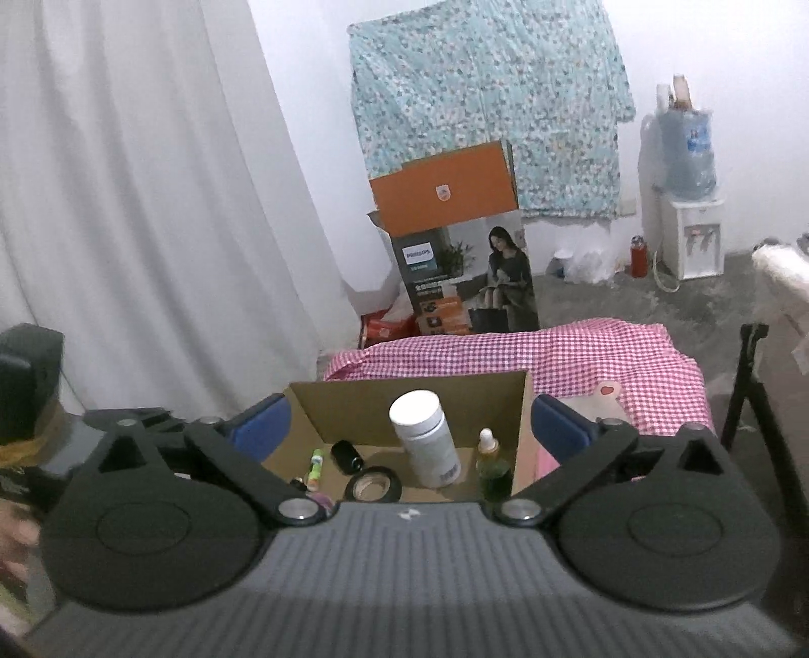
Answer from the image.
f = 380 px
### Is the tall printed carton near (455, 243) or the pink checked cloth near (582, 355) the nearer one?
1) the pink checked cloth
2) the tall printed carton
1) the pink checked cloth

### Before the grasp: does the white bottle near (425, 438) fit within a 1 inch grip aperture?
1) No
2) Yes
1) No

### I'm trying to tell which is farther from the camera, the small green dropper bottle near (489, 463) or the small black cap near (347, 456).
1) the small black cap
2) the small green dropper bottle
1) the small black cap

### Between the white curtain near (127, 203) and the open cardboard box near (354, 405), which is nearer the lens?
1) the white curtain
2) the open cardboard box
2) the open cardboard box

